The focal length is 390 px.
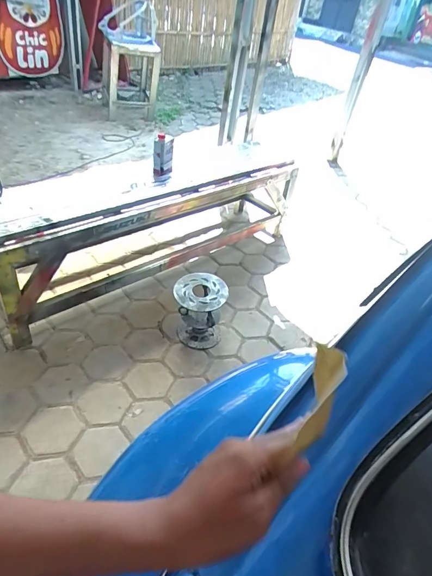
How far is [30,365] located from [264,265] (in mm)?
1350

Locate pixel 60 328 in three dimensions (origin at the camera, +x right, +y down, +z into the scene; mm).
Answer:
(-729, 190, 1841)

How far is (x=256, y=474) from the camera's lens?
0.984ft

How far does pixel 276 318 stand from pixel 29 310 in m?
1.17

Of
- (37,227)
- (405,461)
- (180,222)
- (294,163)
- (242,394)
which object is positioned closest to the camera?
(405,461)

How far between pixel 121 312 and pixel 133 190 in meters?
0.59

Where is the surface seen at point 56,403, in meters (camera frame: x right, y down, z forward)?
(-0.619, 0.448, 1.527)

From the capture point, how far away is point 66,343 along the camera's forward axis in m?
1.74

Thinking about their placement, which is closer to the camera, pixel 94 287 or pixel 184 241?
pixel 94 287

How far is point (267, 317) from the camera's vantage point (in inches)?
80.02

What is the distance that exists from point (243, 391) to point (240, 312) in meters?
1.23

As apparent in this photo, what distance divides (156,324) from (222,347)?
337mm

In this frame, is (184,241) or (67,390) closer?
(67,390)

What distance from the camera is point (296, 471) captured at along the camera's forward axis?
0.31 metres

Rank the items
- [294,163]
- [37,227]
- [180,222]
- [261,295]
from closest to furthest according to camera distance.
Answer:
[37,227]
[261,295]
[294,163]
[180,222]

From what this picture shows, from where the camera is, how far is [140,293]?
6.729 ft

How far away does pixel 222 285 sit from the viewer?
177.2cm

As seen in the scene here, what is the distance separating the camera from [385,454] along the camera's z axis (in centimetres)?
37.2

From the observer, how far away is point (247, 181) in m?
2.22

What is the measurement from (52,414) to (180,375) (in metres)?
0.52

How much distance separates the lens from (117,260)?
2322 mm

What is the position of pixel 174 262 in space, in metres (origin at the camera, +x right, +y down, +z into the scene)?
(-0.225, -0.139, 2.156)

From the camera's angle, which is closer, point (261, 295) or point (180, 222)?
point (261, 295)
